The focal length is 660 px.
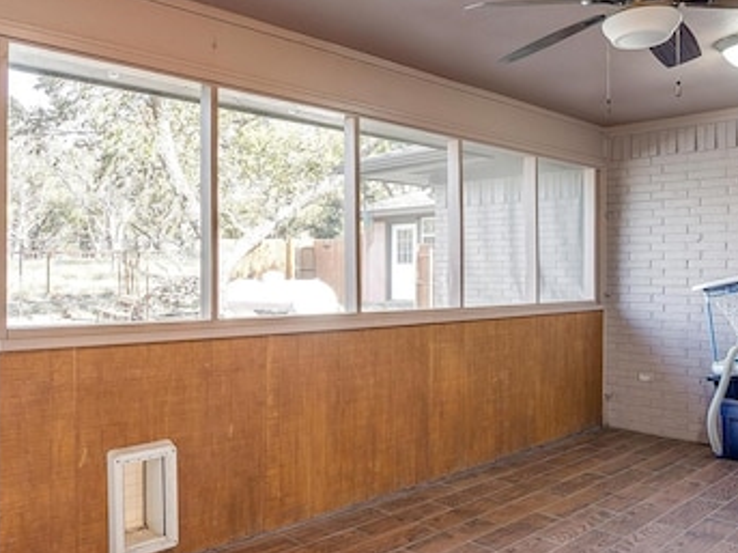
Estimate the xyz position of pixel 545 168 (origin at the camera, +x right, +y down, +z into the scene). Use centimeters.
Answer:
(137, -86, 545)

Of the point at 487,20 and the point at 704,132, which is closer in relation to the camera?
the point at 487,20

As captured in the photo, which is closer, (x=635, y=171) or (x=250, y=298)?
(x=250, y=298)

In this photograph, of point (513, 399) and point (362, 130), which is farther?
point (513, 399)

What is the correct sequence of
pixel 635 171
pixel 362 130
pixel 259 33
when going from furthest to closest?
pixel 635 171
pixel 362 130
pixel 259 33

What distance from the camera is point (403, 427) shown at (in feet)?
13.3

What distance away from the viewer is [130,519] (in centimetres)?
286

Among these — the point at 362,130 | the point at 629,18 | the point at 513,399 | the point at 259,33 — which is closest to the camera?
the point at 629,18

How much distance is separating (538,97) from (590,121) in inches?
39.6

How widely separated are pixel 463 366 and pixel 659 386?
6.93 feet

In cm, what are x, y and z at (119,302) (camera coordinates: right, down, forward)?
(-110, 11, 279)

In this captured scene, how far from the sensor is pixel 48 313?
256 centimetres

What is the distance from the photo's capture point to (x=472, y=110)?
4.62 meters

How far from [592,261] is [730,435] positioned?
5.40ft

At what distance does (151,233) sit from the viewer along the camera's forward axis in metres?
2.90

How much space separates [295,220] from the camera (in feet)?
11.6

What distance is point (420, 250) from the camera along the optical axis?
4351 mm

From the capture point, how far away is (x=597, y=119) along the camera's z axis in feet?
18.6

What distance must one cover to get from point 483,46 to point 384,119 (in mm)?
674

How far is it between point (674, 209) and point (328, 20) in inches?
143

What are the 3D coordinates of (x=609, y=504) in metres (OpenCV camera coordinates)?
(1.36, 1.31, 3.99)

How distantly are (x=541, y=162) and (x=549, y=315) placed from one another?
3.93ft

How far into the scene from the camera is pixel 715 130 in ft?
17.9
